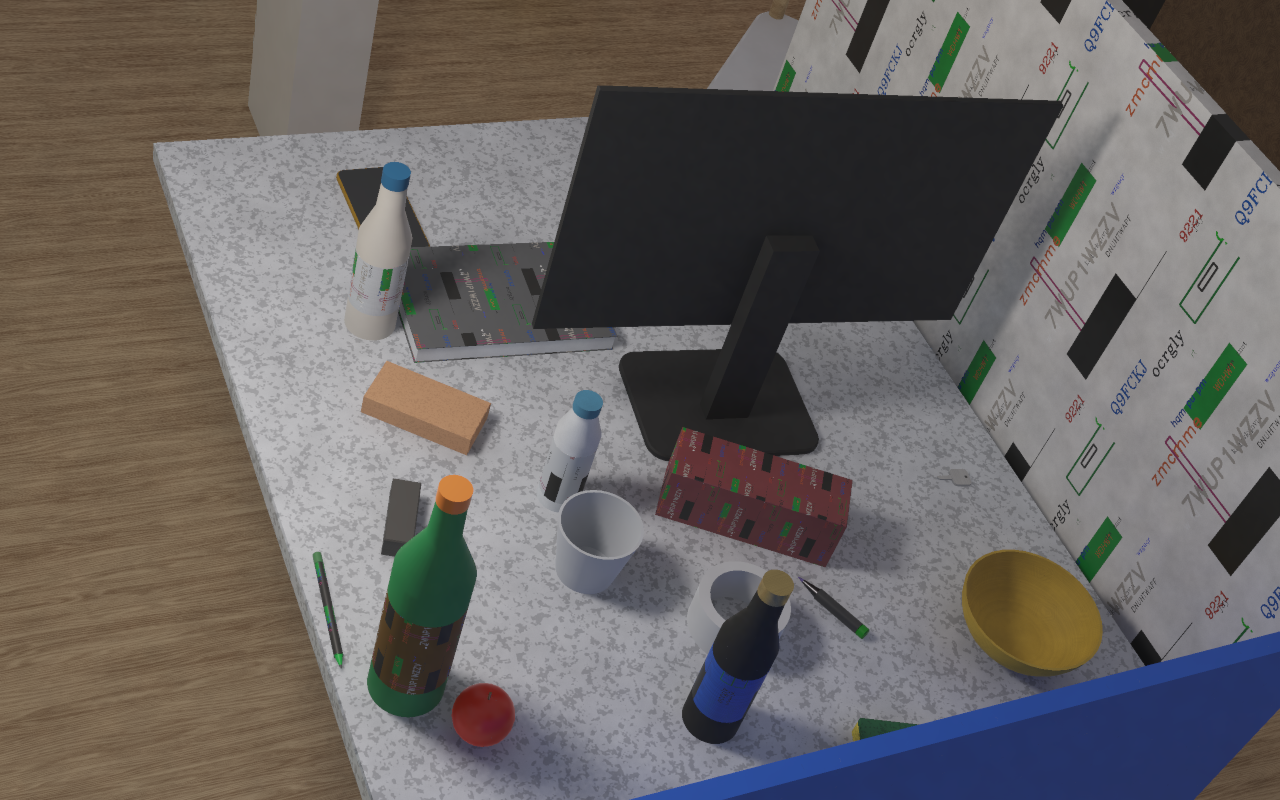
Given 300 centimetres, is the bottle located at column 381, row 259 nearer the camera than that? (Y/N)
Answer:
Y.
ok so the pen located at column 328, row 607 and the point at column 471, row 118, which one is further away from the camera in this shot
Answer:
The point at column 471, row 118.
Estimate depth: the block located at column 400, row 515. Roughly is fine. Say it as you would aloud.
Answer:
One hundred seventy-three centimetres.
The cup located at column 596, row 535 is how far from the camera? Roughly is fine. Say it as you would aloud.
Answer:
One hundred seventy-eight centimetres.
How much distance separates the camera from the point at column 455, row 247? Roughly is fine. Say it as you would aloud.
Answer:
Two hundred three centimetres.
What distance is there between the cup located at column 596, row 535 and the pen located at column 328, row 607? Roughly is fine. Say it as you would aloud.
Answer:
Thirty centimetres.
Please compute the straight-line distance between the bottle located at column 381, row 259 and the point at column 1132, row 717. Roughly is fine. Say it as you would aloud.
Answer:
Ninety-two centimetres.
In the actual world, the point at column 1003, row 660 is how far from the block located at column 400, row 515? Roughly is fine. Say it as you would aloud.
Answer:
Sixty-six centimetres.
